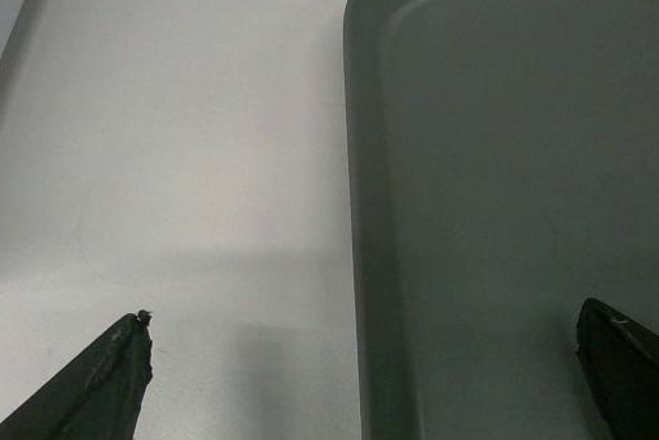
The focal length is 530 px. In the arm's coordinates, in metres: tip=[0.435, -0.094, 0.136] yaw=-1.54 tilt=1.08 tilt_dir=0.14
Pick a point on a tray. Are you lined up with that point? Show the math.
Tray: pixel (530, 48)
Spot straight below the gripper: (370, 348)
Error right in the picture ≈ 0.052 m
Error up in the picture ≈ 0.084 m
Picture right, in the arm's axes = (cos(yaw), sin(yaw)) = (cos(-1.54), sin(-1.54)) = (0.031, -1.000)
Picture up, in the arm's axes = (-sin(yaw), cos(yaw)) = (1.000, 0.031)
Move = error right × picture right + error up × picture up = 0.052 × (0.031, -1.000) + 0.084 × (1.000, 0.031) = (0.086, -0.049) m
Goal = tip + move = (0.435, -0.094) + (0.086, -0.049) = (0.521, -0.143) m
Distance to move = √(0.086² + (-0.049)²) = 0.099 m
Lined up (within 0.02 m)? 0.099 ≥ 0.02, so no
